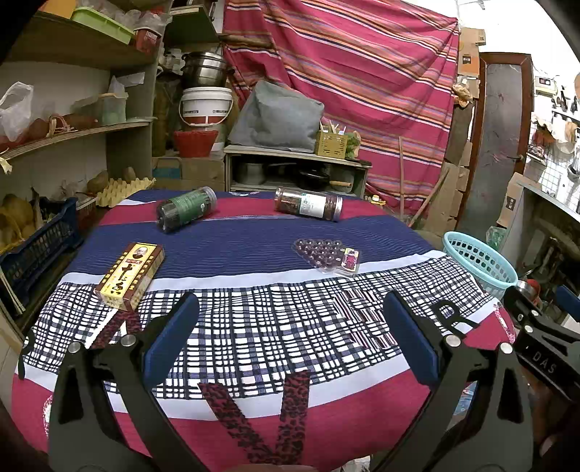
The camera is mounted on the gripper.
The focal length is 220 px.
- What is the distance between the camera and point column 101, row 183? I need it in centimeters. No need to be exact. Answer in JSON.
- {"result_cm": 65}
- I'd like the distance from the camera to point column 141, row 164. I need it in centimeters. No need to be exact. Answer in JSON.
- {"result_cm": 81}
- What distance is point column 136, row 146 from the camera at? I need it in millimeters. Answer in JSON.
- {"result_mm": 768}
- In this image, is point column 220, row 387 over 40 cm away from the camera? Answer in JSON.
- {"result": false}
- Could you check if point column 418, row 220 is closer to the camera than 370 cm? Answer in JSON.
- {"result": true}
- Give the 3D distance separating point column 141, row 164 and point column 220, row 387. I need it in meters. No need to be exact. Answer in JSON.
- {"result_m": 0.99}
